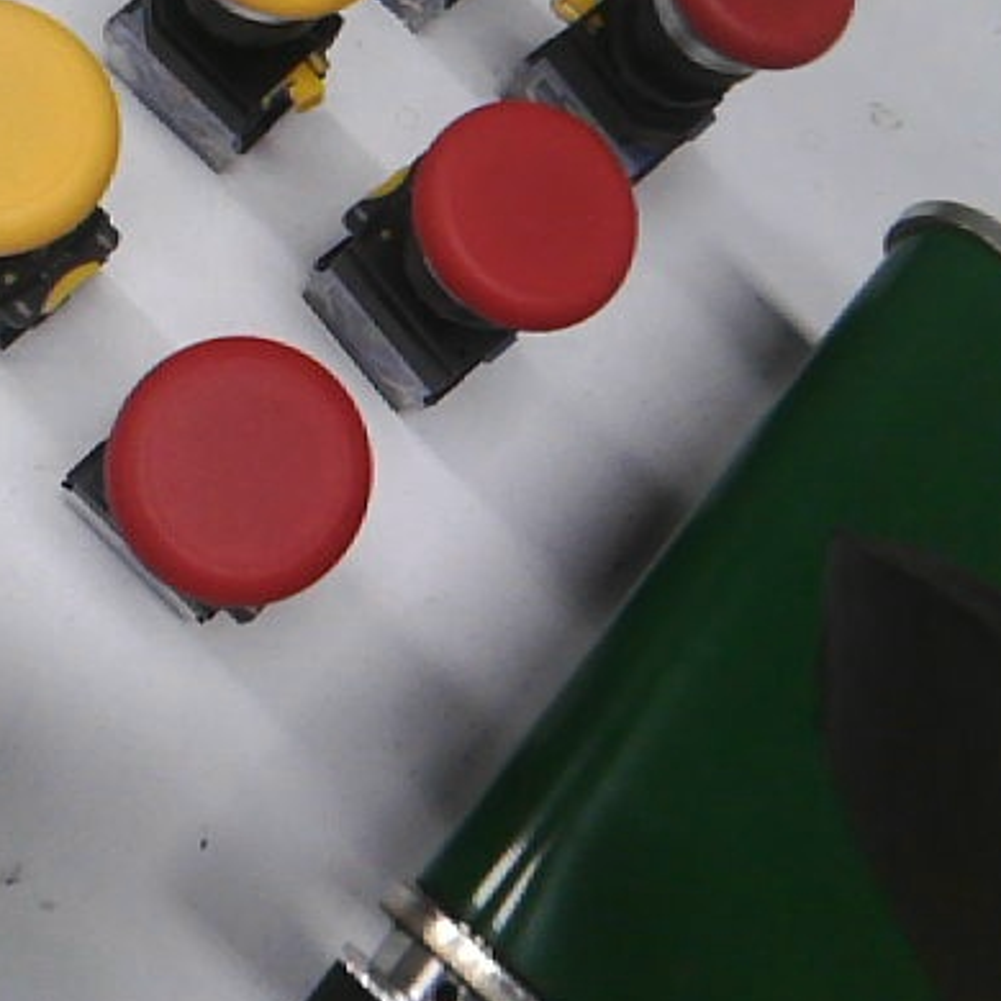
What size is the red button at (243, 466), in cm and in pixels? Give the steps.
Actual span ≈ 3.8 cm
Opposite edges: (146, 564), (333, 377)
Apparent span = √((333 − 146)² + (564 − 377)²) = 264 px
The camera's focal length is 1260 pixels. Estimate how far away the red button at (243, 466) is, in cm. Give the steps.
Distance = focal length × actual span ÷ apparent span = 1260 × 3.8 ÷ 264 = 18.1 cm
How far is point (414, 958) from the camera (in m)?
0.179
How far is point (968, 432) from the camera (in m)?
0.221
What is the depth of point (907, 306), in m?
0.227
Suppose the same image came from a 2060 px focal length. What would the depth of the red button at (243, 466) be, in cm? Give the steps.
Distance = focal length × actual span ÷ apparent span = 2060 × 3.8 ÷ 264 = 29.7 cm
